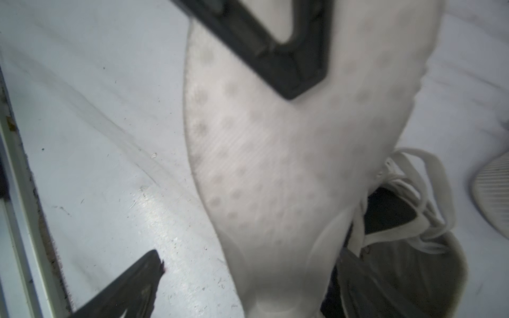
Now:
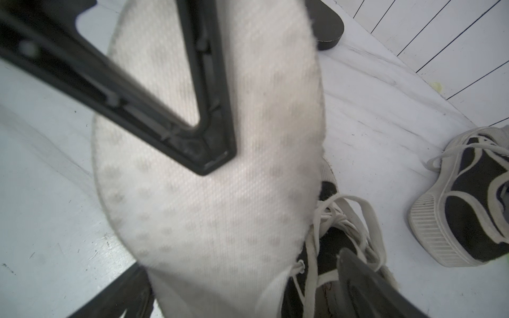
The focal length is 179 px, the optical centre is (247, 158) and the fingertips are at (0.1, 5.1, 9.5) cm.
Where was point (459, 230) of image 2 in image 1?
out of view
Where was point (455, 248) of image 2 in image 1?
out of view
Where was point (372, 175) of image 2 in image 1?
[430, 136]
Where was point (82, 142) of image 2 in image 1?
[112, 99]
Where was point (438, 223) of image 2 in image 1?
out of view
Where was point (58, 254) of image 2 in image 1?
[102, 202]
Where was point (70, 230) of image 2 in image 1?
[111, 181]
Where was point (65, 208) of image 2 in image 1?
[104, 161]
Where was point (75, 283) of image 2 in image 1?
[120, 227]
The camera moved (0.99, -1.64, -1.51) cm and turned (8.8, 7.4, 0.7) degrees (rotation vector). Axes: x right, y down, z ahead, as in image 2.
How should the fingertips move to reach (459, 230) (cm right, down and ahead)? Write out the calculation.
In image 1: out of view, so can't triangulate
Depth by eye ≈ 19.5 cm
Right of the camera ≈ 23.2 cm
Down from the camera ≈ 7.3 cm
Offset = (right, down, depth) - fingertips = (23.2, 7.3, 19.5) - (0.1, 5.1, 9.5) = (23.1, 2.2, 10.0) cm
Between the fingers? no
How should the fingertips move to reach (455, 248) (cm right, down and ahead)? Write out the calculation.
In image 1: out of view, so can't triangulate
Depth by eye ≈ 20.4 cm
Right of the camera ≈ 23.8 cm
Down from the camera ≈ 9.7 cm
Offset = (right, down, depth) - fingertips = (23.8, 9.7, 20.4) - (0.1, 5.1, 9.5) = (23.7, 4.6, 10.9) cm
Between the fingers? no
